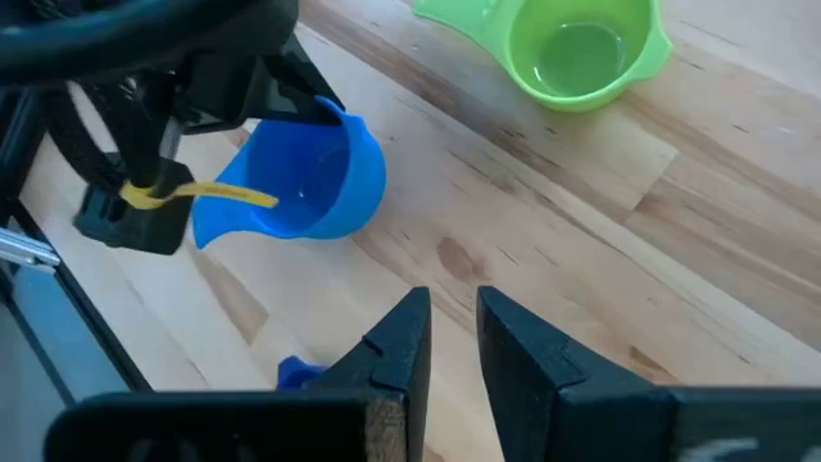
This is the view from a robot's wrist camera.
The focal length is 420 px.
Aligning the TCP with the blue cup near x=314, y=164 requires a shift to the left.
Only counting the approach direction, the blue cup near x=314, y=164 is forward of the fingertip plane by 0.16 m.
